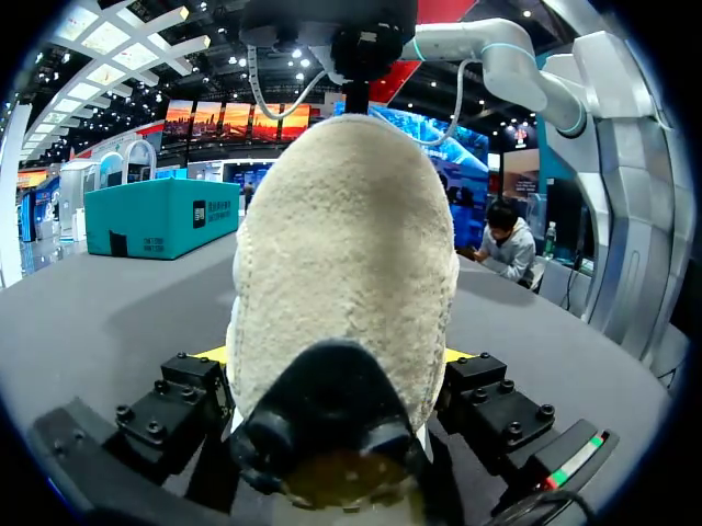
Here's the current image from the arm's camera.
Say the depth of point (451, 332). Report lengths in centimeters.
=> The depth is 19 cm.
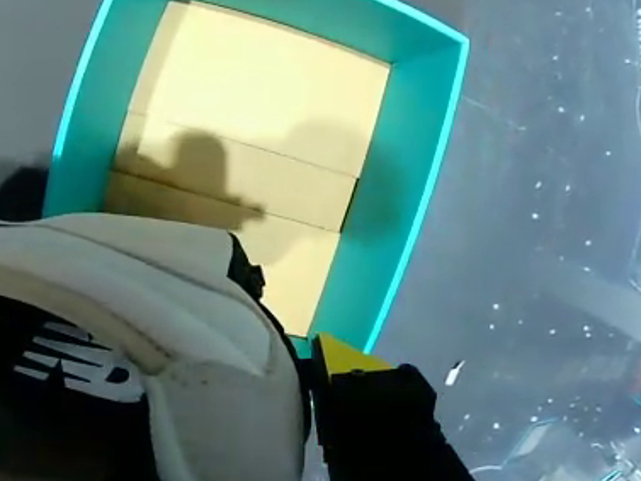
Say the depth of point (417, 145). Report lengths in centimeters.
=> The depth is 31 cm.
